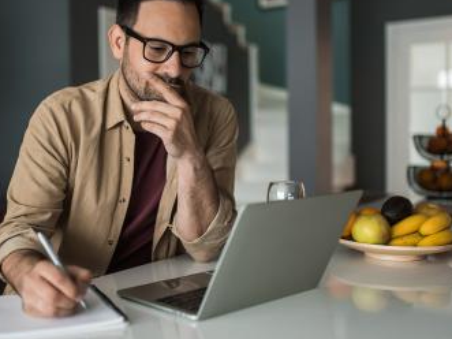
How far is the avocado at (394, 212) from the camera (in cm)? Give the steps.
Edges: (383, 216), (409, 200)
Real size ≈ 7.4 cm
Apparent size = sqrt((409 - 383)^2 + (216 - 200)^2) = 31 px
Focal length ≈ 660 px
Depth = focal length * real size / apparent size = 660 * 7.4 / 31 = 157.5 cm
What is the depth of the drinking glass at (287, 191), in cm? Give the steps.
Edges: (266, 191), (304, 188)
Real size ≈ 8.3 cm
Apparent size = sqrt((304 - 266)^2 + (191 - 188)^2) = 38 px
Depth = focal length * real size / apparent size = 660 * 8.3 / 38 = 144.2 cm
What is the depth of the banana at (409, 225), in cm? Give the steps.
Edges: (391, 230), (426, 218)
Real size ≈ 8.6 cm
Apparent size = sqrt((426 - 391)^2 + (230 - 218)^2) = 37 px
Depth = focal length * real size / apparent size = 660 * 8.6 / 37 = 153.4 cm
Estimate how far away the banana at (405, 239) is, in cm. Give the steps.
Edges: (388, 243), (422, 237)
Real size ≈ 7.8 cm
Apparent size = sqrt((422 - 388)^2 + (243 - 237)^2) = 35 px
Depth = focal length * real size / apparent size = 660 * 7.8 / 35 = 147.1 cm
